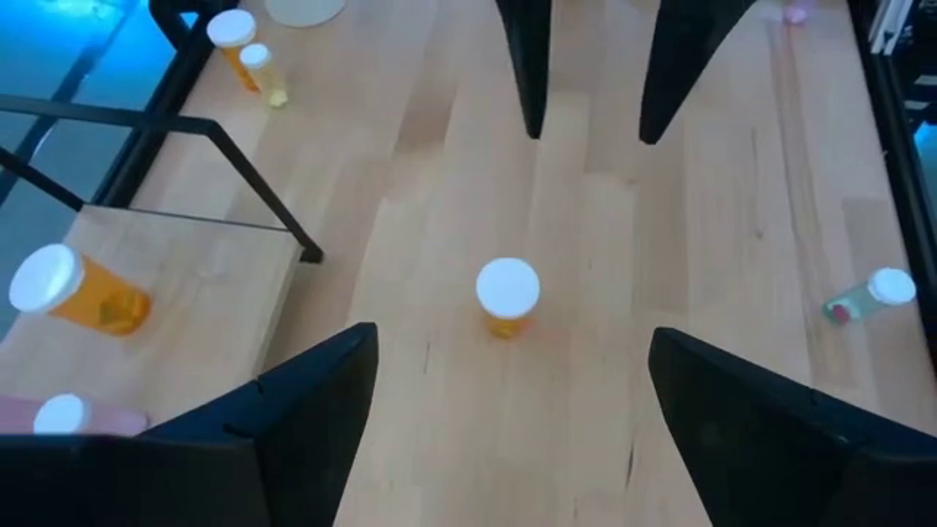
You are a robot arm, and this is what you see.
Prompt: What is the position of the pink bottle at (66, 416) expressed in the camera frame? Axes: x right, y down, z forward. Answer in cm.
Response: (-23.3, 8.5, 26.9)

